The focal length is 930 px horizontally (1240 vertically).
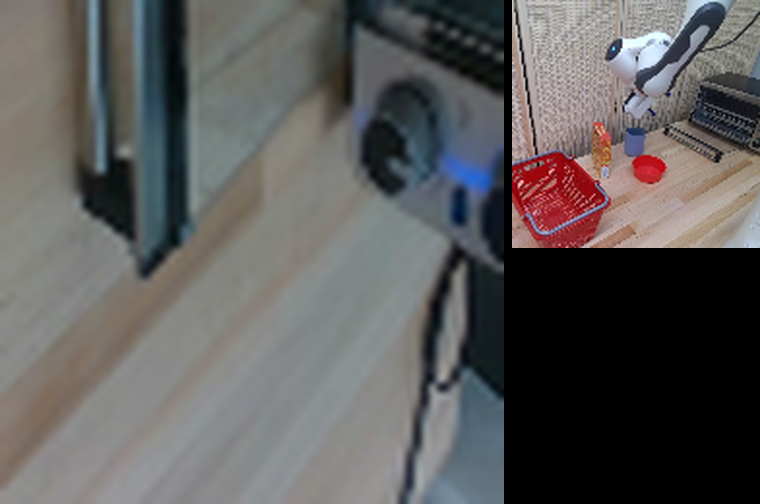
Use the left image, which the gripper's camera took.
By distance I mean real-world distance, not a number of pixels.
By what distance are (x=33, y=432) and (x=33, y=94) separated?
113 mm

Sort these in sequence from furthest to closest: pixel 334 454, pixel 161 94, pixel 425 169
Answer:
pixel 334 454 → pixel 425 169 → pixel 161 94

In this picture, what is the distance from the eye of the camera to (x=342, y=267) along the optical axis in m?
0.61

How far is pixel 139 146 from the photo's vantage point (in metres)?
0.33

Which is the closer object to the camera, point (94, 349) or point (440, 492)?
point (94, 349)

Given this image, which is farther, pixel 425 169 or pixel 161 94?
pixel 425 169

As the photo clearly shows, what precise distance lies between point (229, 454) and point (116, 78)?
0.827 feet

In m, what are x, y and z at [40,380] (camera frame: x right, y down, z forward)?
(-0.086, 0.039, 0.379)

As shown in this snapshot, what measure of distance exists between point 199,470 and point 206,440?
14 millimetres

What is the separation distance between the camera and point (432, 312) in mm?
769

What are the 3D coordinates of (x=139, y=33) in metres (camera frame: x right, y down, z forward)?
(-0.039, -0.056, 0.314)

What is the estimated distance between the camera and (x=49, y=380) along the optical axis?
0.38m

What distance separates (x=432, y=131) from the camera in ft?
1.55

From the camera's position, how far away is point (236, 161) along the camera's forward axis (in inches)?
17.76

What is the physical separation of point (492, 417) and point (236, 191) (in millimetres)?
606

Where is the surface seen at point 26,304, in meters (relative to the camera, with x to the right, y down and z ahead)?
(-0.088, 0.015, 0.358)

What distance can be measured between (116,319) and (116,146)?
82 mm

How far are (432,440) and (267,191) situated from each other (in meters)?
0.44

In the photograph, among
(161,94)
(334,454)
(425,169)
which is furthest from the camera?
(334,454)

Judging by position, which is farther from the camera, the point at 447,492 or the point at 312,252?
the point at 447,492

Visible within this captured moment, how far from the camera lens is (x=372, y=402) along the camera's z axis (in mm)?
720

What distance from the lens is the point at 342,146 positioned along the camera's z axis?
0.56m

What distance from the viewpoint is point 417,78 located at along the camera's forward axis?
470mm
